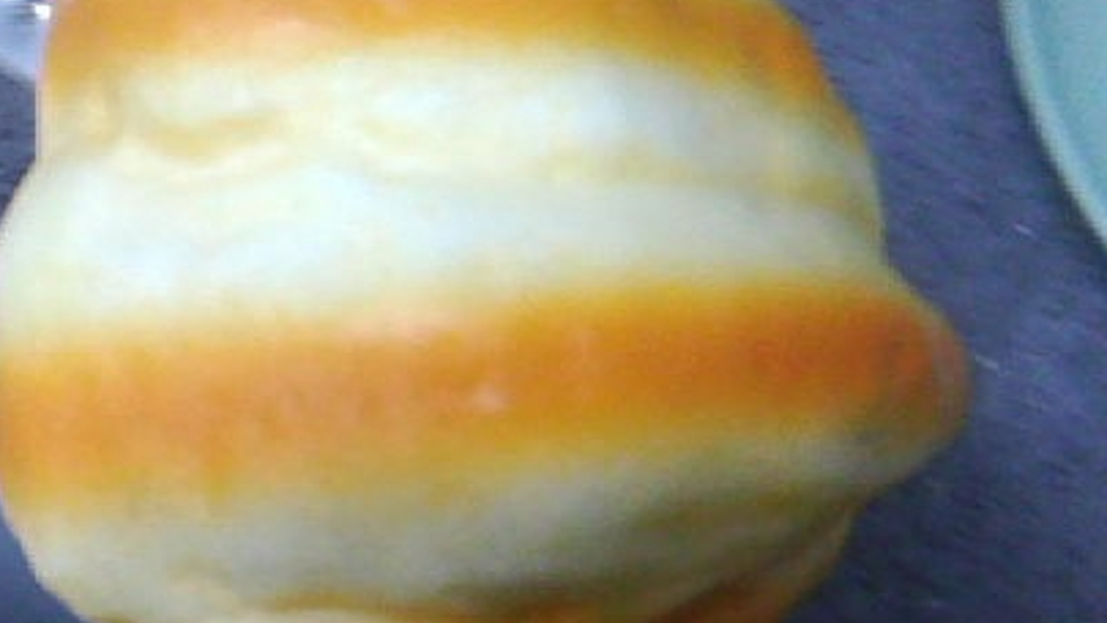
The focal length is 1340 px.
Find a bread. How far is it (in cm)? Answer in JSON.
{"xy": [455, 351], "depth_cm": 7.4}
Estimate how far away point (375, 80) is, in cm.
7.8
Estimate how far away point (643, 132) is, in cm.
8.0
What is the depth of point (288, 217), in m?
0.077
